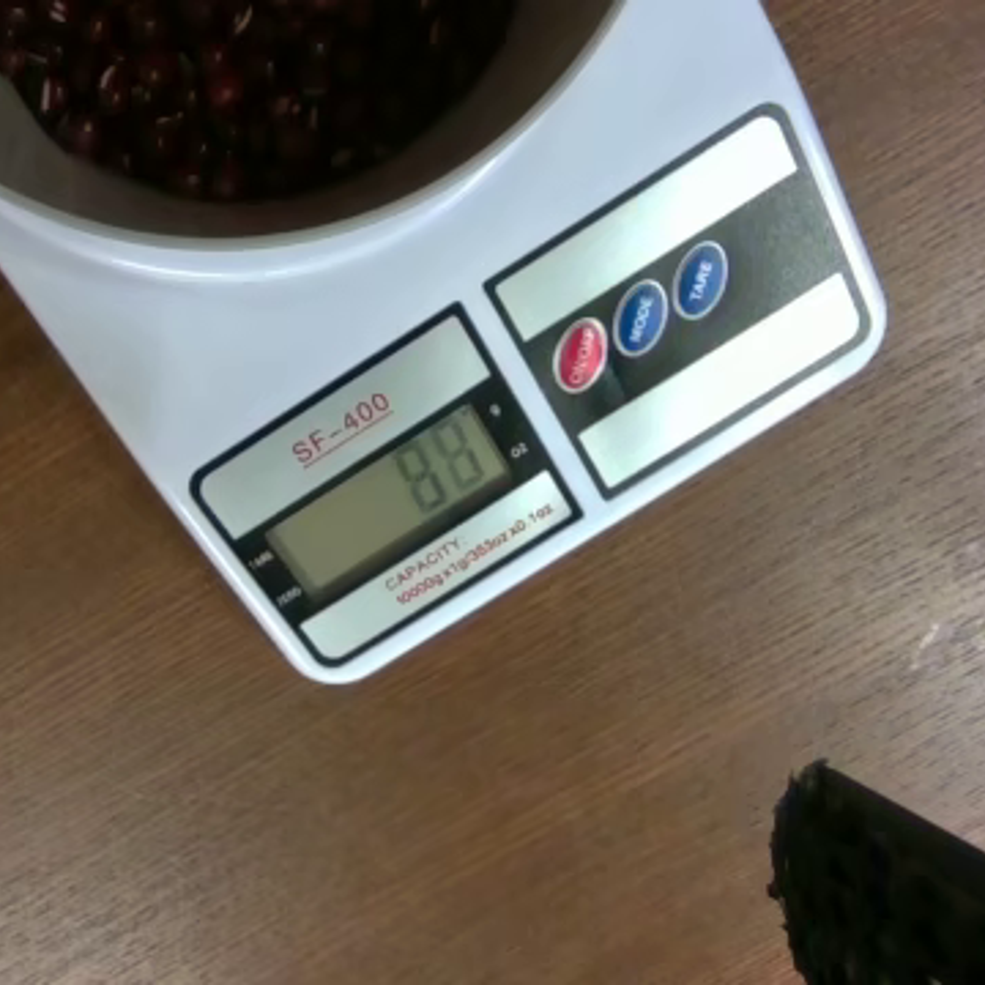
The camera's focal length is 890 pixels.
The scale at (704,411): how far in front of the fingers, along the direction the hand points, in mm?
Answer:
111 millimeters
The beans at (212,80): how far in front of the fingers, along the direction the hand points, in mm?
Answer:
90 millimeters
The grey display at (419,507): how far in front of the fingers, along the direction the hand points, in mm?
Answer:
103 millimeters
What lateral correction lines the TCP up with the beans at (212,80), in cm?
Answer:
2.7 centimeters left
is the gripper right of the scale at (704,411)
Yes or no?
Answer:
no
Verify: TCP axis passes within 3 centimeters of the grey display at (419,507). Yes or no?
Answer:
yes
